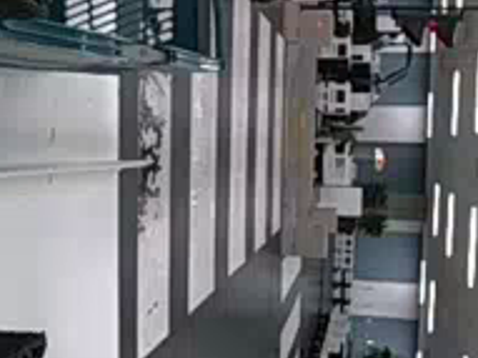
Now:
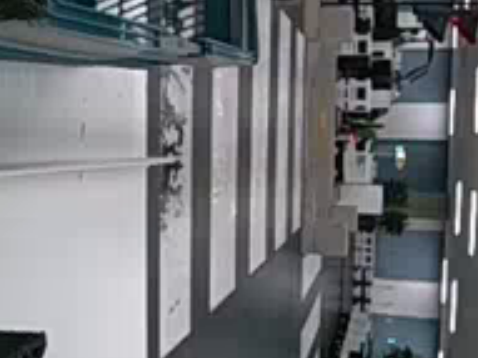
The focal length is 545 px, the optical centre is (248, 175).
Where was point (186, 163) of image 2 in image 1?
[164, 165]
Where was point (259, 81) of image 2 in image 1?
[238, 82]
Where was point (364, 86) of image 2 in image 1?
[343, 89]
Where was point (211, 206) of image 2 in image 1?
[190, 208]
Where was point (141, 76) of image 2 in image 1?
[113, 81]
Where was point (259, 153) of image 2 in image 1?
[238, 156]
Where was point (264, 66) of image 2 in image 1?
[243, 67]
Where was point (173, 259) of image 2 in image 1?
[152, 261]
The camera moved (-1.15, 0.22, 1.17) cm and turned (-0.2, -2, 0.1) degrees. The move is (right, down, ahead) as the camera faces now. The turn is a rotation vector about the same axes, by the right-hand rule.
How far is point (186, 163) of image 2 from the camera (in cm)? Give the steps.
Match in image 1: (164, 165)
Lens distortion: small
With the camera's turn undone = (164, 165) rotated by (0.2, 2, -0.1) degrees = (183, 163)
Disparity in x = 183 - 186 = -3 px, too small to triangulate
Depth ≈ 281.1 cm
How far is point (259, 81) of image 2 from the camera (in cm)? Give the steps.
Match in image 1: (238, 82)
Lens distortion: small
With the camera's turn undone = (238, 82) rotated by (0.2, 2, -0.1) degrees = (257, 80)
Disparity in x = 257 - 259 = -2 px, too small to triangulate
Depth ≈ 424.6 cm
